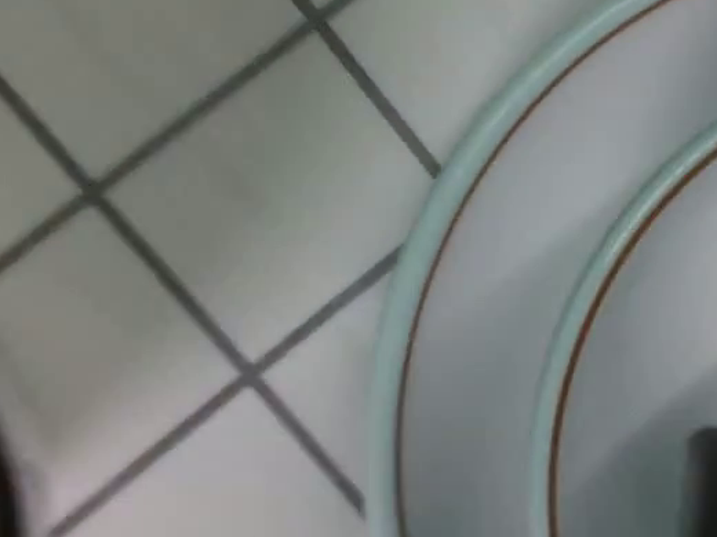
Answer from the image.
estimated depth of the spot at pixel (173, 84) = 8.3 inches.
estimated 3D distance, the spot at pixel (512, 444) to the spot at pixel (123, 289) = 2.7 inches.
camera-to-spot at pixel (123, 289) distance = 8.4 inches.
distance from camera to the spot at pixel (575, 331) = 8.1 inches.
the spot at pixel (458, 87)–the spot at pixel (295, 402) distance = 2.4 inches.
